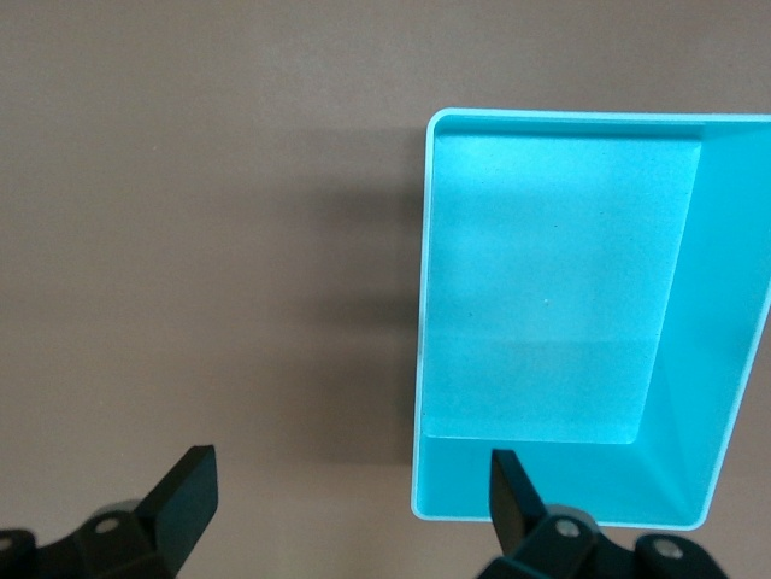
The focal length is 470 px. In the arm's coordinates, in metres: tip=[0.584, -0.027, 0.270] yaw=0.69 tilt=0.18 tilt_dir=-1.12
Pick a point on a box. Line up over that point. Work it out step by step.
Box: pixel (724, 339)
Spot straight below the gripper: (385, 272)
Offset right in the image ≈ 0.260 m
Offset up in the image ≈ -0.034 m
Image right, in the arm's axes = (cos(yaw), sin(yaw)) = (cos(0.69), sin(0.69)) = (0.771, 0.637)
Image up, in the arm's axes = (-sin(yaw), cos(yaw)) = (-0.637, 0.771)
Move = offset right × image right + offset up × image up = 0.260 × (0.771, 0.637) + (-0.034) × (-0.637, 0.771) = (0.222, 0.139) m
Goal = tip + move = (0.584, -0.027) + (0.222, 0.139) = (0.806, 0.112) m
Distance to move = √(0.222² + 0.139²) = 0.262 m
Lined up already (within 0.02 m)? 0.262 ≥ 0.02, so no
